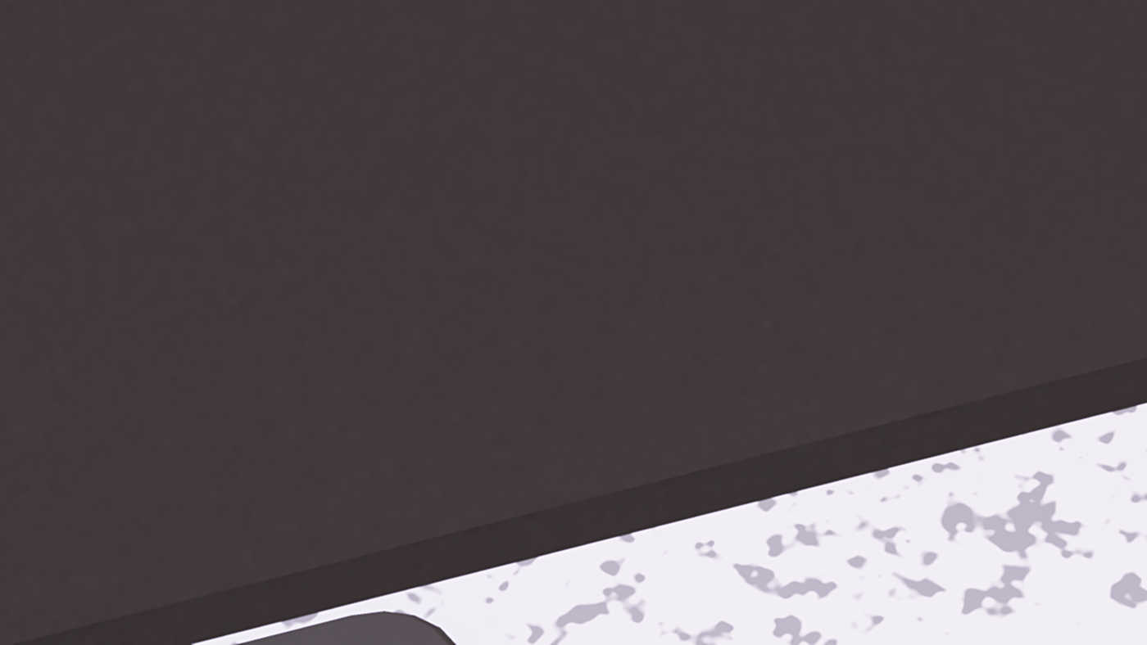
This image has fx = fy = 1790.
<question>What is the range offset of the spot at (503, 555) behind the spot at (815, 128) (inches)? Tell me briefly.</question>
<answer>The spot at (503, 555) is farther by 1.8 inches.</answer>
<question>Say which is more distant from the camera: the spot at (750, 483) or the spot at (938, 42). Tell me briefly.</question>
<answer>Farther: the spot at (750, 483)</answer>
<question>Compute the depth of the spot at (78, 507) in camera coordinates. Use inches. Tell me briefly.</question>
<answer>Maybe 10.5 inches.</answer>
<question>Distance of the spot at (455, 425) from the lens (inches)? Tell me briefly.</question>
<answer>The camera is 10.5 inches from the spot at (455, 425).</answer>
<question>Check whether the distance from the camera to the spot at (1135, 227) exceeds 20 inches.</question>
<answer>no</answer>
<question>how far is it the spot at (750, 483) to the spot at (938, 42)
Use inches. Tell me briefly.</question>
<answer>approx 3.2 inches</answer>
